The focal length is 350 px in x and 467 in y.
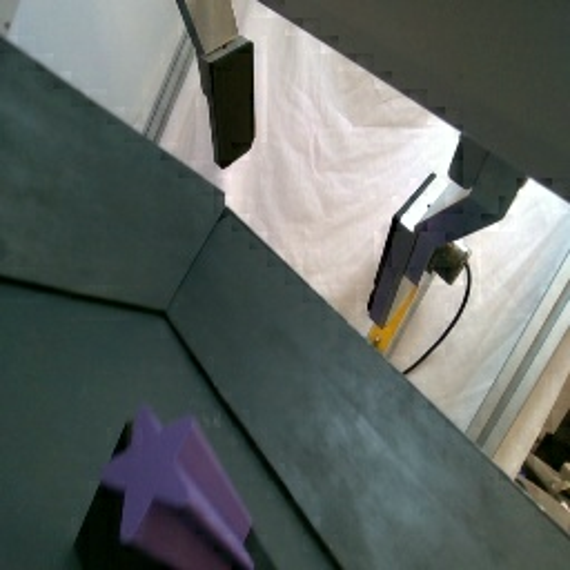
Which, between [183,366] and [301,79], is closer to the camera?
[183,366]

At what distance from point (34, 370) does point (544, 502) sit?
96.1 cm

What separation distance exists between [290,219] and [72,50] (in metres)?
0.624

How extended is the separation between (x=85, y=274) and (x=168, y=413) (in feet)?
0.588

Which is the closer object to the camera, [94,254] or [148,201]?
[94,254]

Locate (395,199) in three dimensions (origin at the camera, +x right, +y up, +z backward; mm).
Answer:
(211, 120, -629)

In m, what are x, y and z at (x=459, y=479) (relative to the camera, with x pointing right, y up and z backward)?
(0.210, -0.167, -0.401)

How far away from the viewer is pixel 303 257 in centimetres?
69.9

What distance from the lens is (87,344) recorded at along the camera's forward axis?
0.385 meters

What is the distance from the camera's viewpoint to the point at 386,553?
1.181 feet

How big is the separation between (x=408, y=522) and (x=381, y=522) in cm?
2.9

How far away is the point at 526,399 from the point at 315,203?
0.429 m

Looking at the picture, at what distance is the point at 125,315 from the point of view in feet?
1.582

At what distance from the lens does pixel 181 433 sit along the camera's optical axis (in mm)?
155

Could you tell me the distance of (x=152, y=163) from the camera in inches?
21.62

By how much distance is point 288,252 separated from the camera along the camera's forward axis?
717 millimetres

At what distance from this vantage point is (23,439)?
0.255m

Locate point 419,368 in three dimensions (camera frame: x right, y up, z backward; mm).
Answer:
(230, -99, -565)

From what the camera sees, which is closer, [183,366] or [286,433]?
[286,433]

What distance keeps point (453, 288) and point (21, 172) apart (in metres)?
0.603

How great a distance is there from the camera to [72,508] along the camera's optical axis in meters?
0.240

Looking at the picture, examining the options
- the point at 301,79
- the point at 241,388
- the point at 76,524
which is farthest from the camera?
the point at 301,79

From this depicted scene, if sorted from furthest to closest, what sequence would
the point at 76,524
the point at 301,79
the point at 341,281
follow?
the point at 301,79 → the point at 341,281 → the point at 76,524
